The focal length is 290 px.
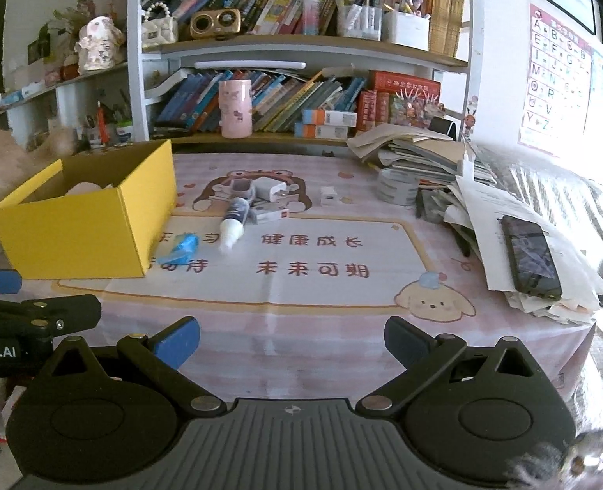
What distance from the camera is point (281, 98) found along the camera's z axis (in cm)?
76.8

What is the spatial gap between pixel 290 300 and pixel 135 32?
0.836 m

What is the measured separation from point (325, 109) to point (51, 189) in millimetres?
688

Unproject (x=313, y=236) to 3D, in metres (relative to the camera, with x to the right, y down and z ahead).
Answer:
(0.017, -0.012, 0.415)

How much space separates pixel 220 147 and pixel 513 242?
772 millimetres

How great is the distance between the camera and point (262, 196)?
0.506m

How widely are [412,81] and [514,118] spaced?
0.614 meters

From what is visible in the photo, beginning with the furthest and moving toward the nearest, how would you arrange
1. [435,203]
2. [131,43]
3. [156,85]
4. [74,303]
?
[156,85]
[131,43]
[435,203]
[74,303]

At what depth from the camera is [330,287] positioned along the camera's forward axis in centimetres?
32.8

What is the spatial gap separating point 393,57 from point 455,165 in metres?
0.399

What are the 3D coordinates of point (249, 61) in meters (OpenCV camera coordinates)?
(-0.140, -0.509, 0.683)

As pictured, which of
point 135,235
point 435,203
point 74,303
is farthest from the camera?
point 435,203

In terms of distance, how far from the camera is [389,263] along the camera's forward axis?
1.216 feet

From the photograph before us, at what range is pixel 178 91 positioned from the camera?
2.451ft

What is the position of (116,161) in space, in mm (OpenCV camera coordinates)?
(-320, -148, 419)

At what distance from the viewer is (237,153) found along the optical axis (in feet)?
2.470

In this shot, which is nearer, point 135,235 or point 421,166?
point 135,235

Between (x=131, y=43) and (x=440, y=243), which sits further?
(x=131, y=43)

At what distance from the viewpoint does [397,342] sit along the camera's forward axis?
106 mm

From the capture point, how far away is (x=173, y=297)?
29.8cm

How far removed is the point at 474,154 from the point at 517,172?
1.414 ft

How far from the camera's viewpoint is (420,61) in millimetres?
668
